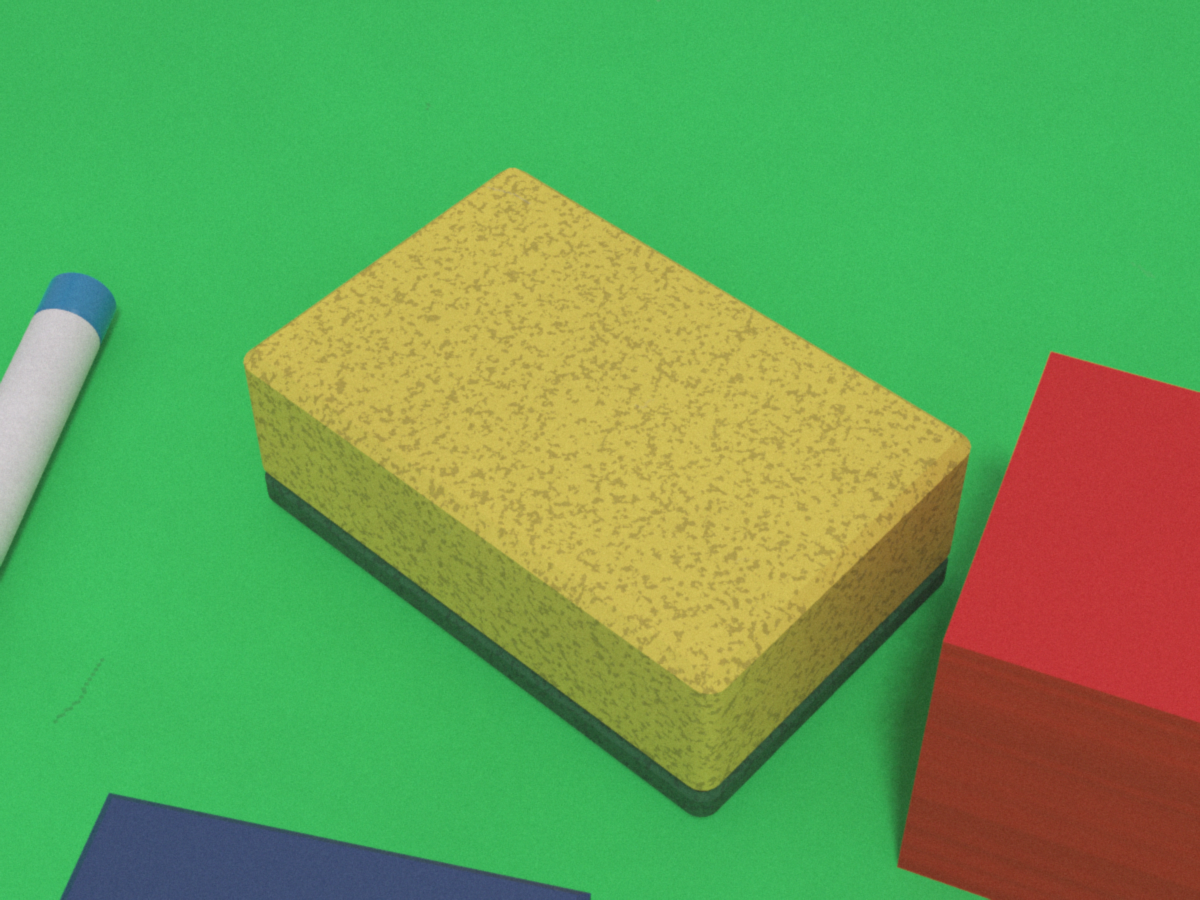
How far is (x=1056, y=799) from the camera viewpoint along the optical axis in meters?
0.266

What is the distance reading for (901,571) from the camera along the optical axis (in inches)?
12.01

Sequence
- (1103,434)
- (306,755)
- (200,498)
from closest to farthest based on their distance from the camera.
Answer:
(1103,434) < (306,755) < (200,498)

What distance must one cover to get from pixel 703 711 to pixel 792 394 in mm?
55

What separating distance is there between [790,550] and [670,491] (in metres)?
0.020

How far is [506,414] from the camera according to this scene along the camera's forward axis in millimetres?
304

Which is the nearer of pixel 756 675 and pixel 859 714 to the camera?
pixel 756 675

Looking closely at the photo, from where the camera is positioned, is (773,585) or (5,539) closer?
(773,585)

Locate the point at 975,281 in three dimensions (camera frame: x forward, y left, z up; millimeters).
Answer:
(371, -67, 30)

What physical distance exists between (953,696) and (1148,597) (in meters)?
0.027

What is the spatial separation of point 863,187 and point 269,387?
131 millimetres

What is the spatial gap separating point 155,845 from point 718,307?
0.426 feet

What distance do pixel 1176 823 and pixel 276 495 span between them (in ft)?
0.491

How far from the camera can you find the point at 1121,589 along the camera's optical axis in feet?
0.843

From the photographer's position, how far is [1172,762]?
251mm

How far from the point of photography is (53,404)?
1.110 feet

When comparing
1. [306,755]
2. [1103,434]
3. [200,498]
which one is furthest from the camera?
[200,498]

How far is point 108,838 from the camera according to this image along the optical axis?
23.0cm

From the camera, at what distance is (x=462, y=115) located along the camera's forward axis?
40.2 cm

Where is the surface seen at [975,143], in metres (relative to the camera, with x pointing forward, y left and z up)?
(0.396, -0.072, 0.059)

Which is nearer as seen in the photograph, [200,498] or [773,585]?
[773,585]

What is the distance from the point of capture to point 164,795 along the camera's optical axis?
300 mm

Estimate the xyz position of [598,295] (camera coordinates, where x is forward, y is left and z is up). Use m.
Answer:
(0.320, 0.000, 0.024)
